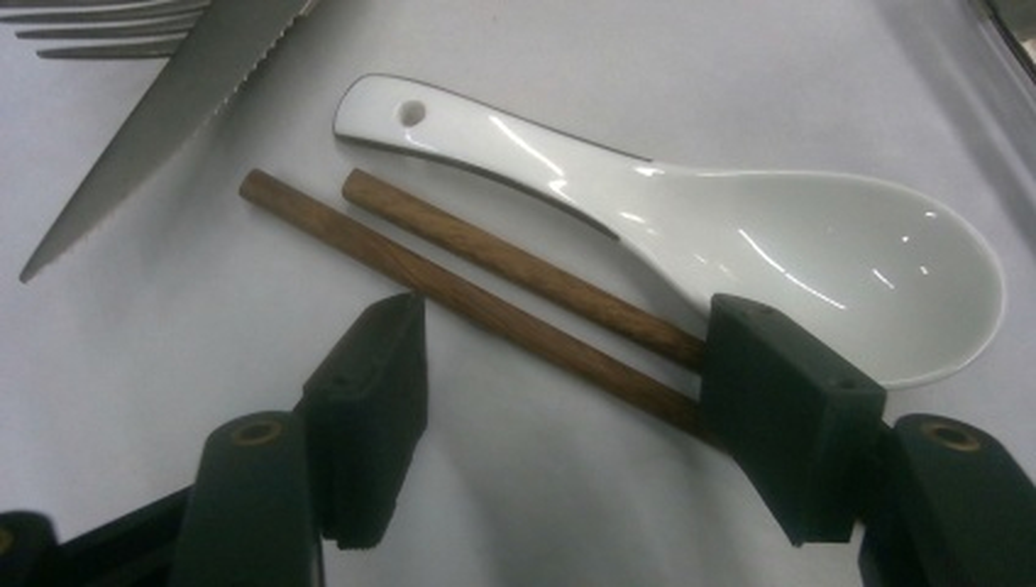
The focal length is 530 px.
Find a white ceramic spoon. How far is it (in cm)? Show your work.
Location: (682, 209)
Opposite edges: (386, 76), (996, 328)
Size in the image = √((996 - 386)² + (328 - 76)²) = 660 px
True size ≈ 12.8 cm
Depth = focal length × true size / size in the image = 530 × 12.8 / 660 = 10.3 cm
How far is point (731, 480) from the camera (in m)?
0.11
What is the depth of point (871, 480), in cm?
6.6
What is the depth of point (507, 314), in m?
0.11
